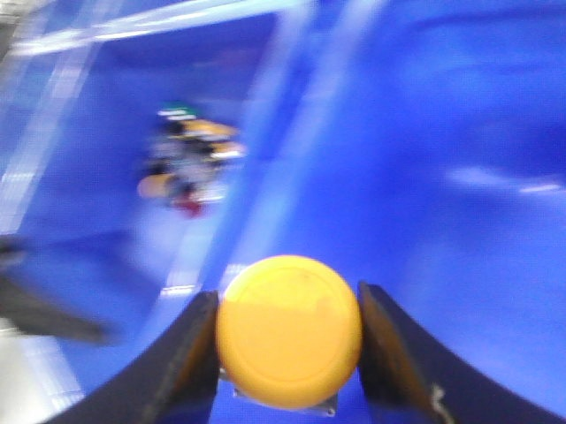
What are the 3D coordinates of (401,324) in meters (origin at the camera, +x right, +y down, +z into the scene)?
(0.023, 0.024, 0.087)

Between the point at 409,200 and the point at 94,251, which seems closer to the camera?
the point at 409,200

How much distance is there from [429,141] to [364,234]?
0.280ft

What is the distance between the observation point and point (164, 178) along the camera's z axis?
57.5 cm

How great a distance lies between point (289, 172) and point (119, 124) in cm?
47.2

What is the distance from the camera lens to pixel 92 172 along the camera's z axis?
0.608m

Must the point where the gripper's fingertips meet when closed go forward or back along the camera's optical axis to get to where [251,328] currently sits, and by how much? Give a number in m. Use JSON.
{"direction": "back", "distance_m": 0.020}

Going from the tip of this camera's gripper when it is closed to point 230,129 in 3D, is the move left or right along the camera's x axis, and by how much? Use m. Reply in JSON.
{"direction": "left", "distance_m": 0.067}

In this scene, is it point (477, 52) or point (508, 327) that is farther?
point (508, 327)

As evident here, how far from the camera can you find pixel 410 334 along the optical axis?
8.3 centimetres

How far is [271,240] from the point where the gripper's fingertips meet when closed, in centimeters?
10.9

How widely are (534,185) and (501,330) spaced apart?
0.322 feet

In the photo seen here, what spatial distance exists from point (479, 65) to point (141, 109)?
19.57 inches

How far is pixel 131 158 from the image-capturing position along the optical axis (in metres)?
0.639

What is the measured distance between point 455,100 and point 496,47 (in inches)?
2.62

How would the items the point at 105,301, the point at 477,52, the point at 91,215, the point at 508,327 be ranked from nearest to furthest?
the point at 477,52 < the point at 508,327 < the point at 105,301 < the point at 91,215

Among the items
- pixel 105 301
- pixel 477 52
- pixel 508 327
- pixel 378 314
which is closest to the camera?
pixel 378 314

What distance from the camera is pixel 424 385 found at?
0.068 m

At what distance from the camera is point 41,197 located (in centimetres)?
57.3

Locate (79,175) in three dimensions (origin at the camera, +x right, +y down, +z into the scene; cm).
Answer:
(-28.3, -3.8, 59.7)

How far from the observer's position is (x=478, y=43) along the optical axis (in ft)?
0.787

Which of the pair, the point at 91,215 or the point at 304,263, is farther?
the point at 91,215

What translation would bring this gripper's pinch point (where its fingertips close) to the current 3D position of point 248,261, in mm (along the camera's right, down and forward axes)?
(-20, -2, 102)

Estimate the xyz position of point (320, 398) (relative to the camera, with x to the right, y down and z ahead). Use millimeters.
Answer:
(7, 42, 92)

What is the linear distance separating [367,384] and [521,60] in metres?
0.222

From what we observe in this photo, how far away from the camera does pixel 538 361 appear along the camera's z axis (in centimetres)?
26.1

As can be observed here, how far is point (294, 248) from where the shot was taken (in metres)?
0.239
